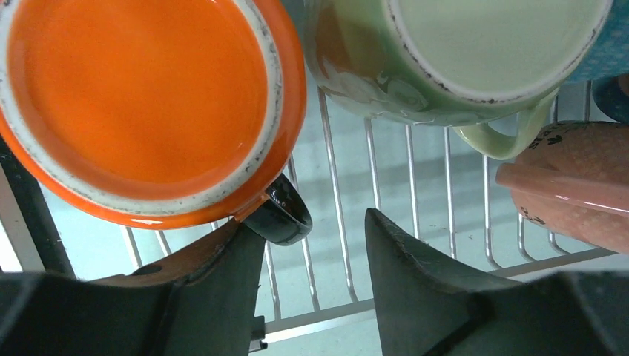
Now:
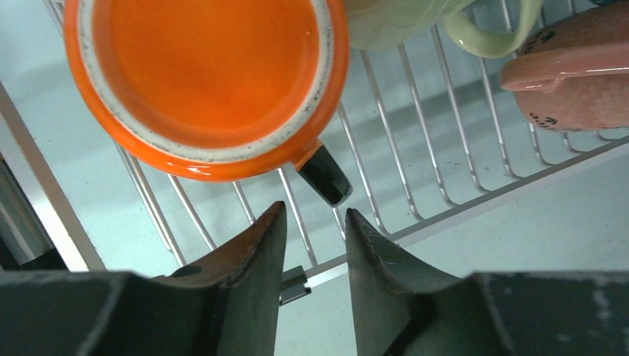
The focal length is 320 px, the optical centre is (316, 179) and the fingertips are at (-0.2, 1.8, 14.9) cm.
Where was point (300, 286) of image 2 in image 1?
[257, 341]
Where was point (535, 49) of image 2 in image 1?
[540, 148]
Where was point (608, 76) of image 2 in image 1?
[601, 210]
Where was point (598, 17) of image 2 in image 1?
[605, 139]
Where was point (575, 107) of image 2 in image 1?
[564, 219]
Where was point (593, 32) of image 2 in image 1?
[597, 154]
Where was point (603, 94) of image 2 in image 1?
[592, 220]
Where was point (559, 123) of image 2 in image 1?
[547, 225]
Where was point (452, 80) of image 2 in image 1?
[450, 147]
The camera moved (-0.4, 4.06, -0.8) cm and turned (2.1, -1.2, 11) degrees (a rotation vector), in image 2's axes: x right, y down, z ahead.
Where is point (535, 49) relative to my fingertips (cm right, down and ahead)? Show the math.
Same point in image 1: (540, 148)
Lens distortion: small
Corrected for the turn = (540, 148) rotated by (-2.1, 1.2, -11) degrees = (540, 116)
Parallax in y = 116 - 49 = 67 px
Pixels from centre = 116 - 179 = -63 px
Depth = (focal length * move down - pixels from centre * move ahead) / parallax = (320 * 4.06 - (-63) * (-0.8)) / 67 = (1299.2 - 50.4) / 67 = 1248.8 / 67 = 18.6 cm
Right of the camera: about 12.9 cm
Down from the camera: about -7.7 cm
Offset = (right, down, depth) - fingertips = (12.9, -7.7, 18.6) - (-0.2, 1.8, 14.9) = (13.1, -9.5, 3.7) cm
Between the fingers? no
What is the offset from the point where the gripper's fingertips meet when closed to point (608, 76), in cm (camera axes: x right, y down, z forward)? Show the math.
Same point in image 1: (601, 210)
Lens distortion: small
Corrected for the turn = (601, 210) rotated by (-2.1, 1.2, -11) degrees = (615, 166)
Parallax in y = 166 - 76 = 90 px
Pixels from centre = 166 - 179 = -13 px
Depth = (focal length * move down - pixels from centre * move ahead) / parallax = (320 * 4.06 - (-13) * (-0.8)) / 90 = (1299.2 - 10.4) / 90 = 1288.8 / 90 = 14.3 cm
Right of the camera: about 13.2 cm
Down from the camera: about -4.7 cm
Offset = (right, down, depth) - fingertips = (13.2, -4.7, 14.3) - (-0.2, 1.8, 14.9) = (13.4, -6.5, -0.6) cm
Between the fingers? no
